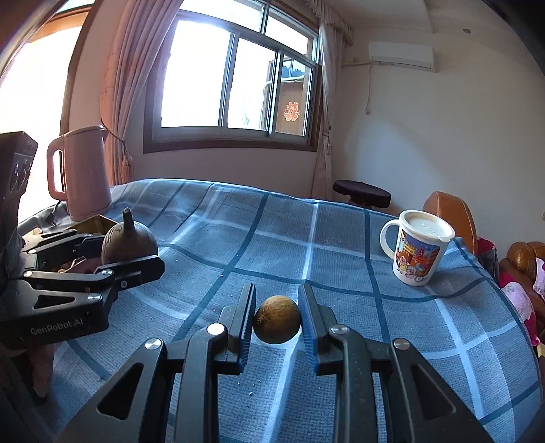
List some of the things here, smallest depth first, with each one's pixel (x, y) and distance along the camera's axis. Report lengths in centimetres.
1. white cartoon mug: [424, 238], 23.1 cm
2. dark round stool: [361, 194], 180.8 cm

